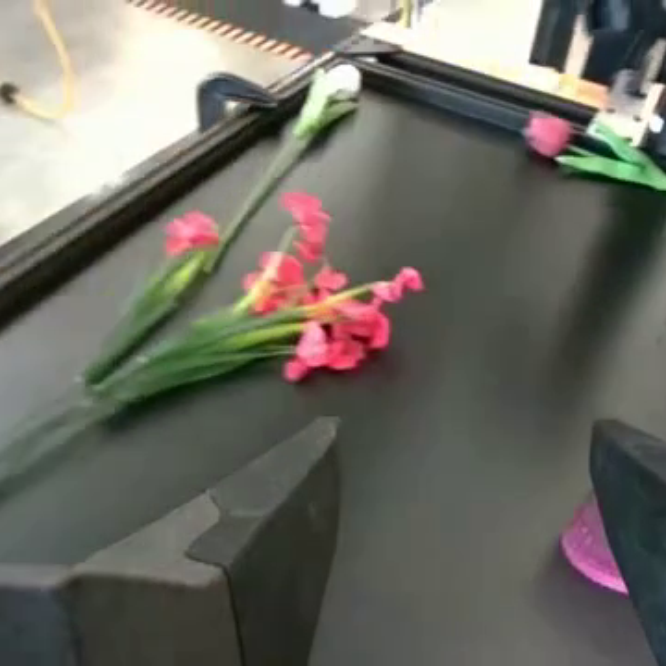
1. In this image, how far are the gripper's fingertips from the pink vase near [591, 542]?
Something like 8.4in.
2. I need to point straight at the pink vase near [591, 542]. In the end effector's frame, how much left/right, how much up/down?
You'd move 2.9in right and 5.4in down.
